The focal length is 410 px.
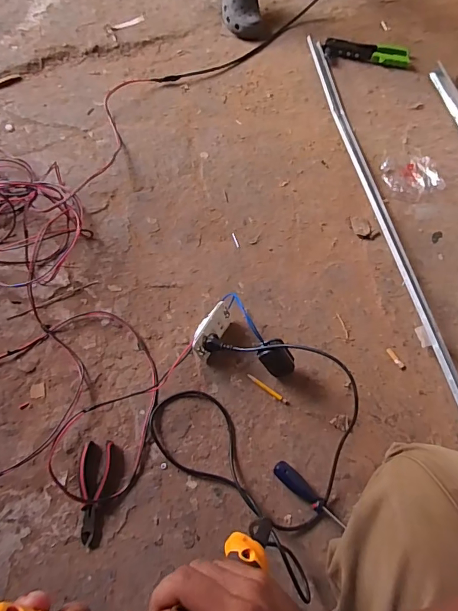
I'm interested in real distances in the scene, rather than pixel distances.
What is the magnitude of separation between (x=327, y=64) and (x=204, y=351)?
0.95 m

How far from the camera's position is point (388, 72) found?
1.20 m

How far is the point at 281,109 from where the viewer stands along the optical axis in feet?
3.72

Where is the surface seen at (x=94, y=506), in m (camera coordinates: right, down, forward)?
(-0.224, 0.334, 0.681)

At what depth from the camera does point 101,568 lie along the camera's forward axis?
2.125 ft

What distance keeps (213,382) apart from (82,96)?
88.7cm

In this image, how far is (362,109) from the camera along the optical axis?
112.4cm

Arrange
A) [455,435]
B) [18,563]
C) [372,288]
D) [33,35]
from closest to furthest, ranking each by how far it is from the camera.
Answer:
[18,563] < [455,435] < [372,288] < [33,35]

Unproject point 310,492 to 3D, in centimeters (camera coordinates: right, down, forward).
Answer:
(13.9, 32.0, 70.1)

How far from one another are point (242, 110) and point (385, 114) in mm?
390

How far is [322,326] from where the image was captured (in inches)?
33.71

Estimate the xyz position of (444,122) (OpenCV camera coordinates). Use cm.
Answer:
(58.4, -49.5, 110.8)

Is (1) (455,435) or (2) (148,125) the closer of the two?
(1) (455,435)

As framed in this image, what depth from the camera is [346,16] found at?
1.31m

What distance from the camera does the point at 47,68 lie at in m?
1.18

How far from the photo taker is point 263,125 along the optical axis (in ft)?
3.62

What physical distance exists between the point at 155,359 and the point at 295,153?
0.64 metres

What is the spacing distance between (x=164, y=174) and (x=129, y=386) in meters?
0.53

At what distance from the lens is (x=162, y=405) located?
2.515ft

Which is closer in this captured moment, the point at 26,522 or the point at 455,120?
the point at 26,522

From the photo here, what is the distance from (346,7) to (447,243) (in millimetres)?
912

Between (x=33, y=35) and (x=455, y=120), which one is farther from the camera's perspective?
(x=33, y=35)

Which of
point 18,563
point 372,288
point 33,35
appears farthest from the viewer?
point 33,35
